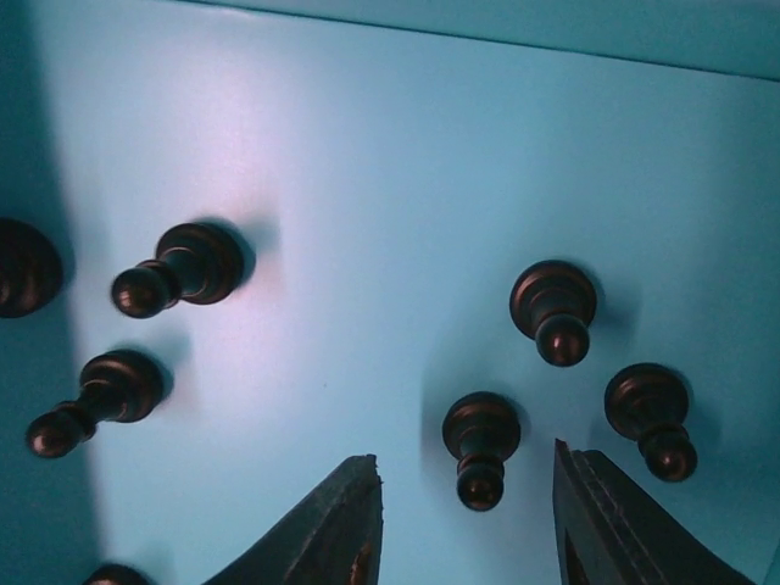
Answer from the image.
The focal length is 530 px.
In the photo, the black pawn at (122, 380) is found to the left of the gripper.
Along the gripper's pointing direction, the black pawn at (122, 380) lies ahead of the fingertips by 1.4 centimeters.
